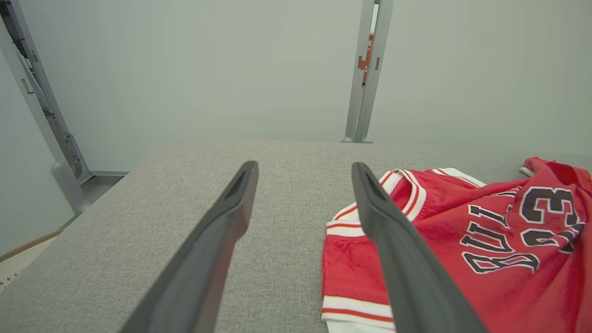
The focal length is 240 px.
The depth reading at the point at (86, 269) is 22 cm.
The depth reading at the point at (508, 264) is 22 cm.
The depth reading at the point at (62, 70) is 68 cm.
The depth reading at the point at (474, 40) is 63 cm.
